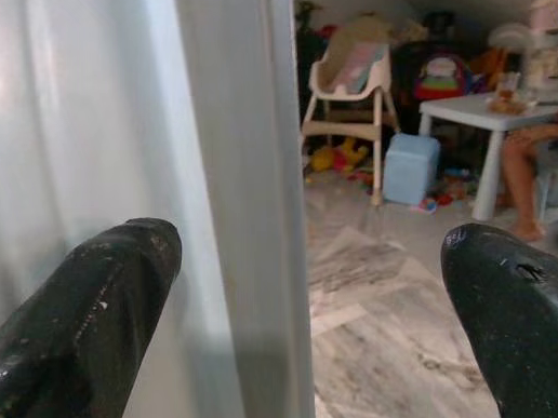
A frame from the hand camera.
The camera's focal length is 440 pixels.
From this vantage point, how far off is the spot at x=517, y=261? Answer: Roughly 7.5 cm.
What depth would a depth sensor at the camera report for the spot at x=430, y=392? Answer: Roughly 105.7 cm.
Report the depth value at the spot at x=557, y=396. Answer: Roughly 6.4 cm.
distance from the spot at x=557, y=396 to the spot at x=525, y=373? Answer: Roughly 0.7 cm.
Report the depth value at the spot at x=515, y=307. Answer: Roughly 7.2 cm.
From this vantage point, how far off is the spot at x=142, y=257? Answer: Roughly 7.9 cm.
